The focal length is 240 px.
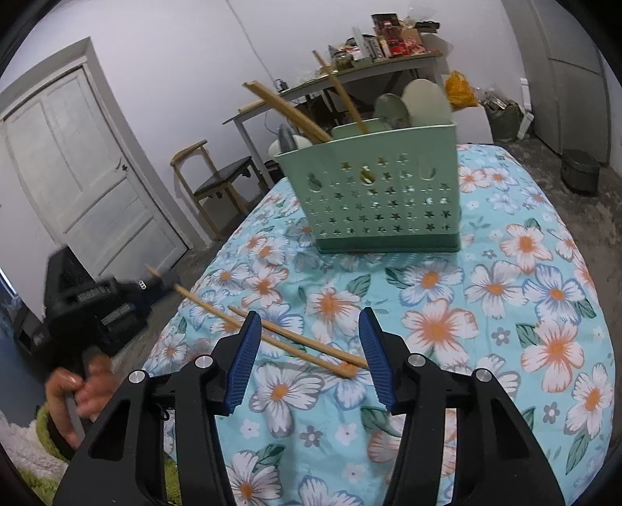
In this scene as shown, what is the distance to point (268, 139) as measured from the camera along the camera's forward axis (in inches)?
81.10

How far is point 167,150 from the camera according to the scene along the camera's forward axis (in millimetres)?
1342

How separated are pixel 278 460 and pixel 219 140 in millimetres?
2025

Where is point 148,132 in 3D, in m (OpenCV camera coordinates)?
(-1.085, -0.852, 1.194)

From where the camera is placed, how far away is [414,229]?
241 mm

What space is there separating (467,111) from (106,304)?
1.96 m

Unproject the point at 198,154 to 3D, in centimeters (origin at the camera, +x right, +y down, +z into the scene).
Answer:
(-82.4, -77.4, 155.2)

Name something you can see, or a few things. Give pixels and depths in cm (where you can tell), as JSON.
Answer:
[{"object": "floral tablecloth", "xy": [505, 311], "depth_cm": 15.3}, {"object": "cluttered side table", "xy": [369, 51]}, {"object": "white door", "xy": [85, 186]}, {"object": "wooden chair", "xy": [217, 183], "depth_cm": 133.7}, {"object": "green star-punched holder", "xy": [389, 202], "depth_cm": 22.9}]

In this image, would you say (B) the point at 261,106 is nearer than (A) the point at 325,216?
No

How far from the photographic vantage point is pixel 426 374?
6.5 cm

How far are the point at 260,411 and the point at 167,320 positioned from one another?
4.339ft

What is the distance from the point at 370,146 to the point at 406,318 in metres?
0.16

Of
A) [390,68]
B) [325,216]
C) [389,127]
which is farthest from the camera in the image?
[390,68]

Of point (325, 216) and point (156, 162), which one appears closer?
point (325, 216)

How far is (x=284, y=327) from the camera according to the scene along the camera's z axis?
0.795ft

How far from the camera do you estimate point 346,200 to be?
24.8 centimetres

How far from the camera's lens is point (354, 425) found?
14.4 cm

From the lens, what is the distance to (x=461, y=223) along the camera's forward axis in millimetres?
246
